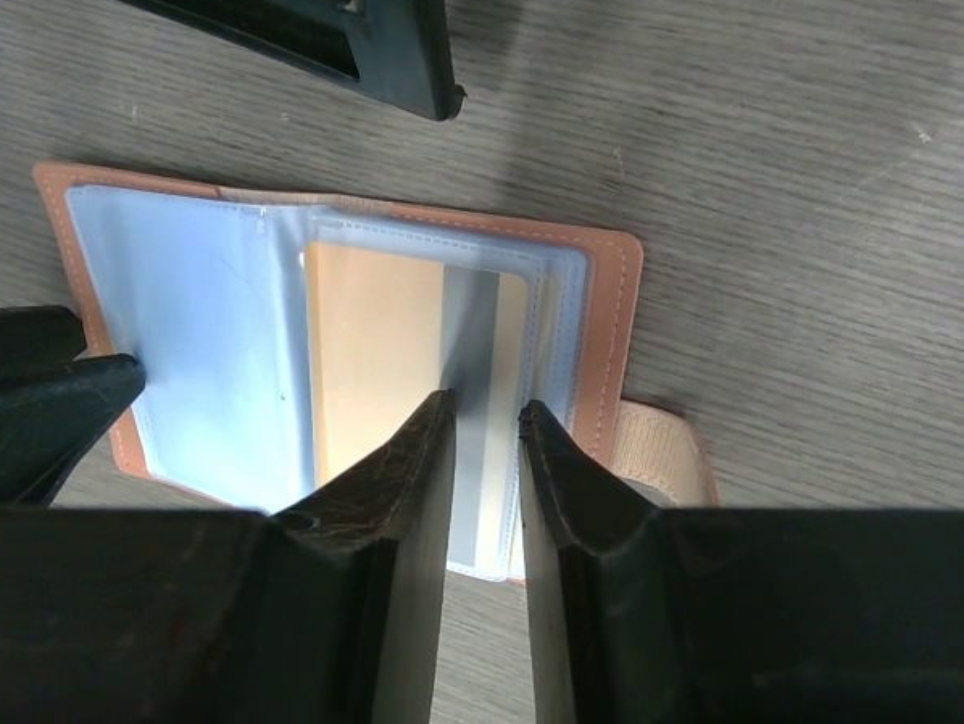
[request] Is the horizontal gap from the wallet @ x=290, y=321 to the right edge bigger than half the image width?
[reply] yes
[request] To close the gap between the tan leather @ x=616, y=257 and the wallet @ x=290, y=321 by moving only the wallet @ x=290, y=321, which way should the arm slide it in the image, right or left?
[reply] right
